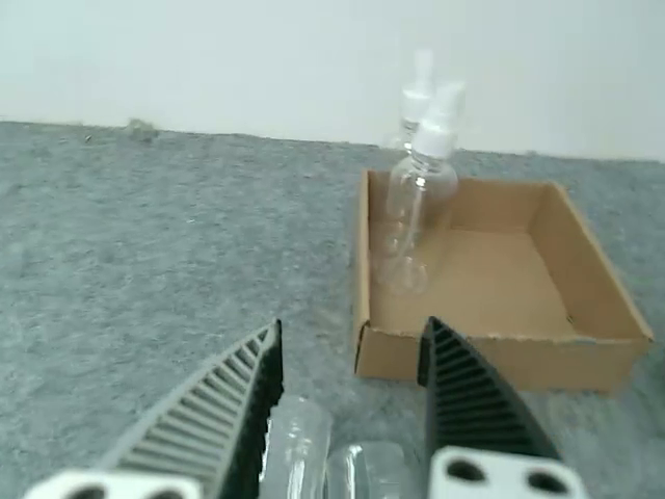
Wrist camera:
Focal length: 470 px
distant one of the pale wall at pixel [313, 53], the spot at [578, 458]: the pale wall at pixel [313, 53]
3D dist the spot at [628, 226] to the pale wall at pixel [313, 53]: 12.6 inches
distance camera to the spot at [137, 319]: 11.9 inches
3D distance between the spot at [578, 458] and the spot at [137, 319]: 10.7 inches
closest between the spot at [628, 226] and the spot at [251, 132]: the spot at [628, 226]
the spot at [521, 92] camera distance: 18.1 inches
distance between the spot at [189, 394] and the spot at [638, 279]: 14.8 inches
